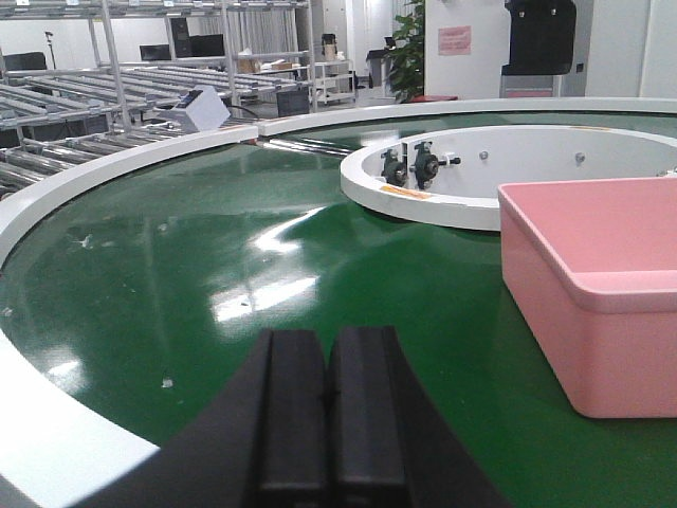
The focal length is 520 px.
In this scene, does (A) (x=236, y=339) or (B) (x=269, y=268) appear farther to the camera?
(B) (x=269, y=268)

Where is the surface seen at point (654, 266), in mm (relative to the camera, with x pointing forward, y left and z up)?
(532, -329, -37)

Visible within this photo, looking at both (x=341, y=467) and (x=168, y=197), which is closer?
(x=341, y=467)

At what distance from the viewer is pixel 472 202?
66.9 centimetres

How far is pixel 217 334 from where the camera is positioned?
0.472 m

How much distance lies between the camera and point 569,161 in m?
1.116

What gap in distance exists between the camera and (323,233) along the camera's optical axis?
0.700 metres

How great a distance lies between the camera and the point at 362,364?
0.102 m

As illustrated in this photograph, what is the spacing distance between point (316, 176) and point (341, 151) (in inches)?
8.46

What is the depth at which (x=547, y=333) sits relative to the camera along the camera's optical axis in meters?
0.395

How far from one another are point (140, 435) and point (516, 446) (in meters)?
0.245

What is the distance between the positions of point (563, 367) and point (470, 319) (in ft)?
0.370

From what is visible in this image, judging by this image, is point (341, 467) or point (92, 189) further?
point (92, 189)

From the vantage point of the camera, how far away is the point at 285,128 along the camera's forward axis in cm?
146.4

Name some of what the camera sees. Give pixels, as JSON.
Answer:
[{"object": "pink bin", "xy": [599, 287]}]

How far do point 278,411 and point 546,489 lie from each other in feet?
0.856

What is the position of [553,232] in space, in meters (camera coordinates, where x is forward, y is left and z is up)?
(0.529, -0.227, -0.003)

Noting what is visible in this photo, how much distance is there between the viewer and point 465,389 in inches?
14.86
